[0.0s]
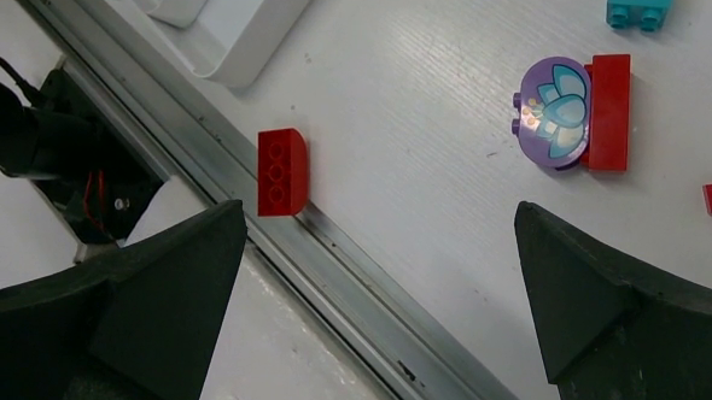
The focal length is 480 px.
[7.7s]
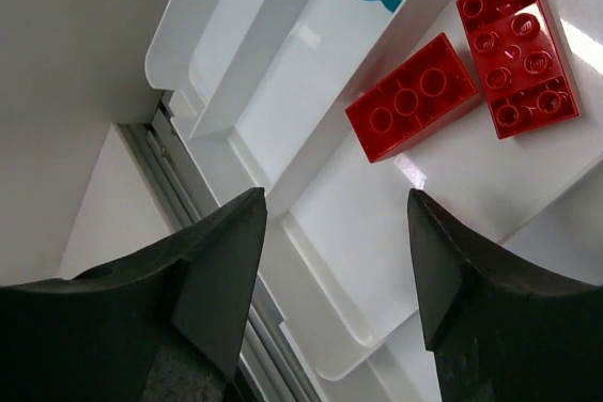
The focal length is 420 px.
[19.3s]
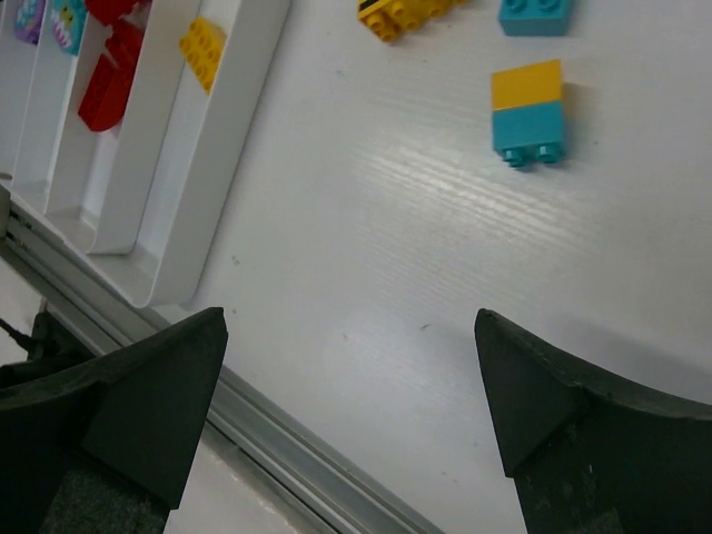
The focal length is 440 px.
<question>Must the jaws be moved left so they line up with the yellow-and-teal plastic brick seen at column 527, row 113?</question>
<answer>no</answer>
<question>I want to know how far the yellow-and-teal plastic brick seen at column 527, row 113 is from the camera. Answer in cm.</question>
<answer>approximately 20.5 cm</answer>
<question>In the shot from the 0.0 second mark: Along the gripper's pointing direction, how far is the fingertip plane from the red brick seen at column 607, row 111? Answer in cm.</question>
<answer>approximately 9.9 cm</answer>
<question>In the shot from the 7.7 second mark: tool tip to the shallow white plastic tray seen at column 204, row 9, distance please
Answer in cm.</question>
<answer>approximately 22.9 cm</answer>
